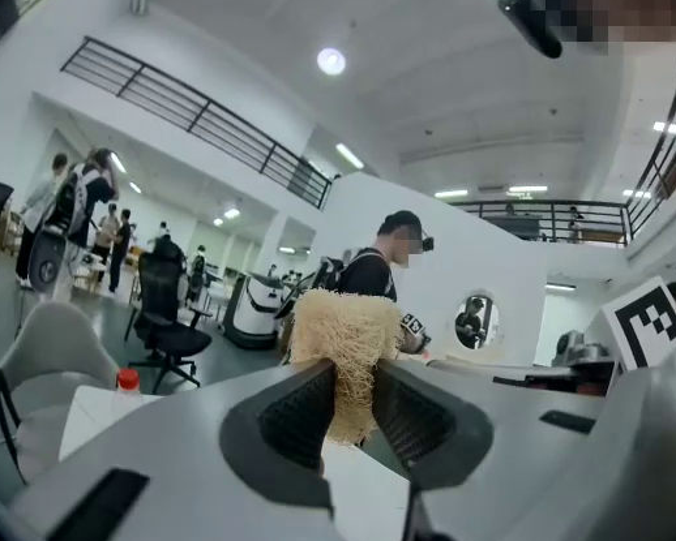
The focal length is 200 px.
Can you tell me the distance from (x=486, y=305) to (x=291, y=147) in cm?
449.1

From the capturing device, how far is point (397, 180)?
6195 millimetres

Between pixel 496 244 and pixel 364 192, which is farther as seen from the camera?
pixel 364 192

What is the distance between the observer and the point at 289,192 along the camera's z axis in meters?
3.782

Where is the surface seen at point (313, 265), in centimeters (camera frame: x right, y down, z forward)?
(-47.7, -10.2, 386.7)

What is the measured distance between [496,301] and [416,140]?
5605 mm

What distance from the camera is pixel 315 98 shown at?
3710 millimetres

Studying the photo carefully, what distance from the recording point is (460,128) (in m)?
4.028

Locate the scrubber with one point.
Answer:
[342,347]

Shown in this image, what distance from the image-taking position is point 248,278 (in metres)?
2.782

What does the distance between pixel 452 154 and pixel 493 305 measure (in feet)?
17.670

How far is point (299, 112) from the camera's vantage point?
3.727 m

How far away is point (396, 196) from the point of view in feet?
9.613

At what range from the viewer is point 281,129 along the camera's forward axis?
3.558m

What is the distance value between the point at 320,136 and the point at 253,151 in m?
2.284

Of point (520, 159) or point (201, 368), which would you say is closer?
point (201, 368)

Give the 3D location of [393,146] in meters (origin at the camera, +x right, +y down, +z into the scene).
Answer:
(1.808, -4.131, 5.690)

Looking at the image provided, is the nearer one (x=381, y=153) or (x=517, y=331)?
(x=517, y=331)
